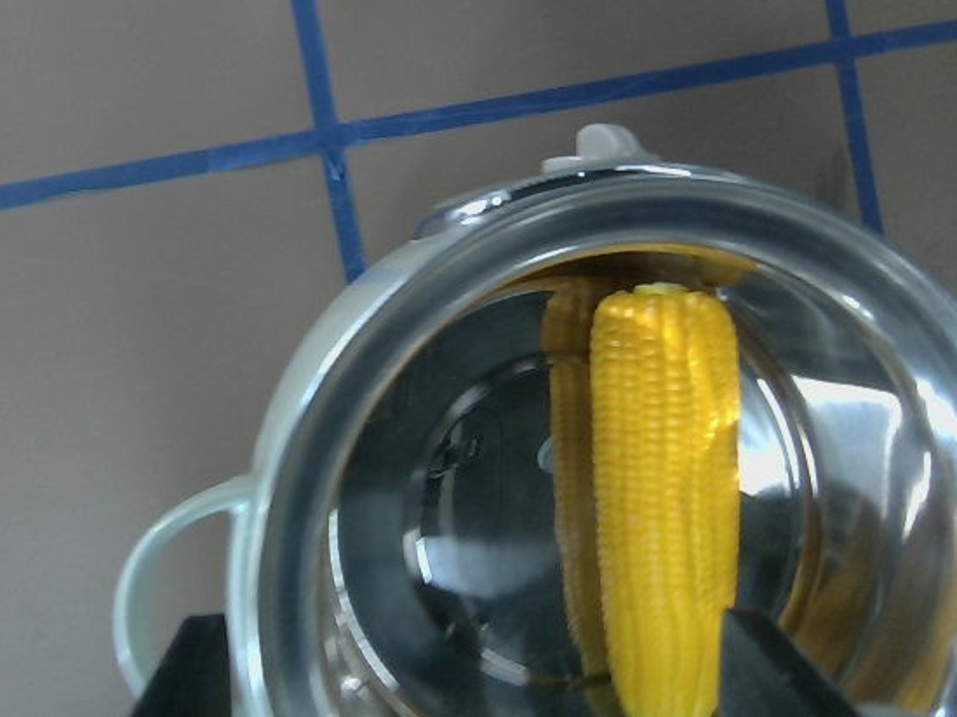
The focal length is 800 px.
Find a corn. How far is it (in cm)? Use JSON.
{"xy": [665, 368], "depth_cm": 26.5}
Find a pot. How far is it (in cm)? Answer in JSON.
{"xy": [394, 594], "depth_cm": 30.5}
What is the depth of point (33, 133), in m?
0.33
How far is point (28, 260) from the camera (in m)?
0.33
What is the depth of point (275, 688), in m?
0.21
